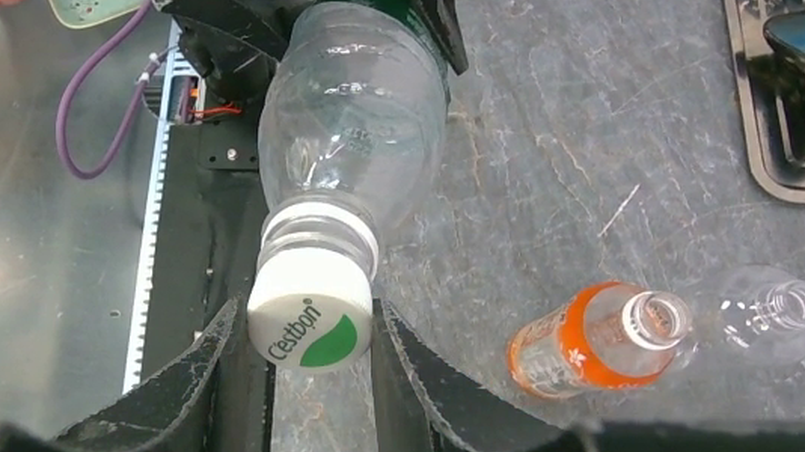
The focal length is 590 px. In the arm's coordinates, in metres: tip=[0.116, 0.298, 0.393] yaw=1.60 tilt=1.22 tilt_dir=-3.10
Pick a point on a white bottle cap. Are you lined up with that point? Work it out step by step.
White bottle cap: at (309, 312)
Going straight down, the gripper lands at: (313, 316)
Gap right in the picture ≈ 0.001 m
Gap up in the picture ≈ -0.003 m
Picture right, in the arm's axes = (cos(yaw), sin(yaw)) = (cos(1.60), sin(1.60)) = (-0.029, 1.000)
Picture up, in the arm's axes = (-sin(yaw), cos(yaw)) = (-1.000, -0.029)
Move = gap right * picture right + gap up * picture up = 0.001 * (-0.029, 1.000) + (-0.003) * (-1.000, -0.029) = (0.003, 0.001) m
Target = tip + move = (0.116, 0.298) + (0.003, 0.001) = (0.119, 0.299) m
Distance to move = sqrt(0.003^2 + 0.001^2) = 0.003 m
Lined up (within 0.02 m)? 0.003 < 0.02, so yes
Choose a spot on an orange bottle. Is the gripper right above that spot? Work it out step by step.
Orange bottle: at (588, 341)
Going straight down, the gripper lands at: (313, 316)
Gap right in the picture ≈ 0.148 m
Gap up in the picture ≈ 0.026 m, ignoring height (the point only appears below the landing spot because of the viewpoint)
Picture right, in the arm's axes = (cos(yaw), sin(yaw)) = (cos(1.60), sin(1.60)) = (-0.029, 1.000)
Picture up, in the arm's axes = (-sin(yaw), cos(yaw)) = (-1.000, -0.029)
Move = gap right * picture right + gap up * picture up = 0.148 * (-0.029, 1.000) + 0.026 * (-1.000, -0.029) = (-0.030, 0.147) m
Target = tip + move = (0.116, 0.298) + (-0.030, 0.147) = (0.086, 0.445) m
Distance to move = sqrt((-0.030)^2 + 0.147^2) = 0.150 m
Lined up (within 0.02 m)? 0.150 >= 0.02, so no
